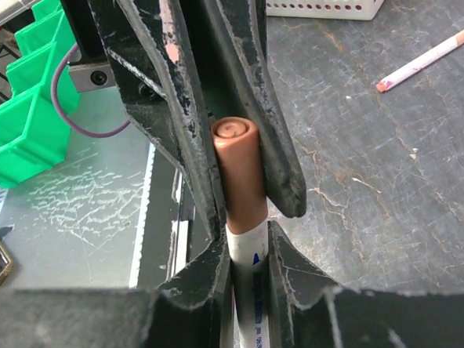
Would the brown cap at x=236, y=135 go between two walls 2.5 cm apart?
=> yes
